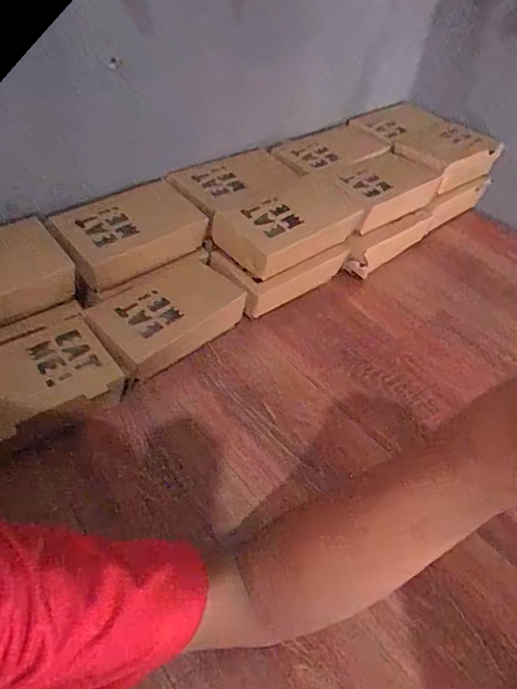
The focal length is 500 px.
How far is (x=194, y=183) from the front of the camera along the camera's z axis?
627mm

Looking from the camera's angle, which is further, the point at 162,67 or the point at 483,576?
the point at 162,67

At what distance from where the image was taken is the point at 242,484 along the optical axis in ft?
1.474

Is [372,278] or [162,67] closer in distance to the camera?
[162,67]

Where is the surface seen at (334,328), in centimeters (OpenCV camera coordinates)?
(9.2, -1.9, 60.5)

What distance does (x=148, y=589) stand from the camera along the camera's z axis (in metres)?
0.270

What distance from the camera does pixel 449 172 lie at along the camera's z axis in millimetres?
687

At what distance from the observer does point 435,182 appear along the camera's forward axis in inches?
26.38

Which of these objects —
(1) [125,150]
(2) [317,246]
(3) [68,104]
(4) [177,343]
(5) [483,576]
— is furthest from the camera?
(1) [125,150]

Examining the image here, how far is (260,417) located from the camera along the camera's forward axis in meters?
0.506

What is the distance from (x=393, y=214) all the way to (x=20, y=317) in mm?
474

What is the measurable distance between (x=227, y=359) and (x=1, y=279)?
0.787 ft

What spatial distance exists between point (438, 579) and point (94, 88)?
25.65 inches

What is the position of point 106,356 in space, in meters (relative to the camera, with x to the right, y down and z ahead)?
(-0.147, 0.011, 0.484)

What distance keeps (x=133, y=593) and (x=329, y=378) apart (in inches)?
12.93

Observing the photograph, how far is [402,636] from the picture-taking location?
0.365 m

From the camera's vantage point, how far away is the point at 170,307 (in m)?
0.531

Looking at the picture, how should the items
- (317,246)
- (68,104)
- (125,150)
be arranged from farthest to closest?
(125,150) > (68,104) > (317,246)

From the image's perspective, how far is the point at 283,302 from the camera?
0.603 metres

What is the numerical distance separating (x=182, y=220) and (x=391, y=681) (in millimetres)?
472

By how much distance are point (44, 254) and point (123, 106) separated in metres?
0.266

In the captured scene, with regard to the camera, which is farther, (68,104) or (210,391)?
(68,104)

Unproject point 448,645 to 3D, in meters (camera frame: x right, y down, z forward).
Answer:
(0.139, 0.219, 0.364)
